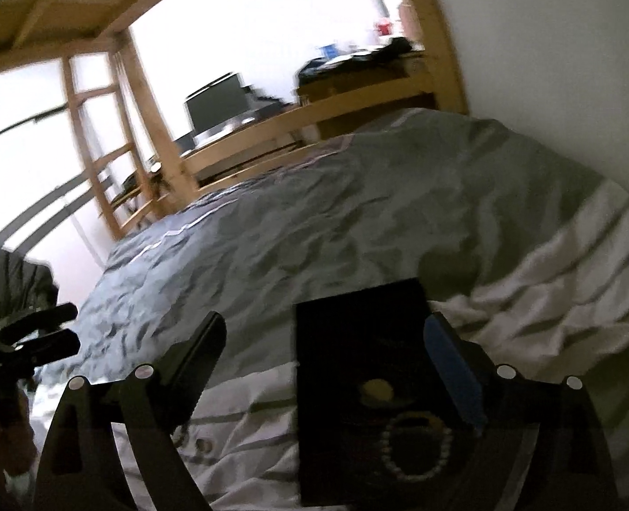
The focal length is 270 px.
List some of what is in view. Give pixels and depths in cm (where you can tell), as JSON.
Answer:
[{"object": "box", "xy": [357, 339], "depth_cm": 21.5}, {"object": "bead bracelet", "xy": [415, 449]}]

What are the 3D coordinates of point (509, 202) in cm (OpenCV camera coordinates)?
(26.0, -6.8, 29.2)

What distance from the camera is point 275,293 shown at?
15.07 inches

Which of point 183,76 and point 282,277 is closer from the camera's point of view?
point 282,277

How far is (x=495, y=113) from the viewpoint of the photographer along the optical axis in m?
0.597

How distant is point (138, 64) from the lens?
0.696 m

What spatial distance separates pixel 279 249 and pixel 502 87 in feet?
2.333

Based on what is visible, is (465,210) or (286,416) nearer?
(286,416)

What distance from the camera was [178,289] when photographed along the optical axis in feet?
1.588

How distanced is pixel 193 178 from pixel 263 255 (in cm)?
78.0

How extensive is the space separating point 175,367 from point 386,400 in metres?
0.190

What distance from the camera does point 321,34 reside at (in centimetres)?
149.6

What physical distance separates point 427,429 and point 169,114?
261.9 centimetres

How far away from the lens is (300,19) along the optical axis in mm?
1430

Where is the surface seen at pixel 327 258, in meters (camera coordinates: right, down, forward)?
(0.019, 0.004, 0.398)

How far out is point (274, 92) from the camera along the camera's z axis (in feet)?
6.074

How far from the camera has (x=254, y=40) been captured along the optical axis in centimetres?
156.1

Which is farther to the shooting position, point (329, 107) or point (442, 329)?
point (329, 107)
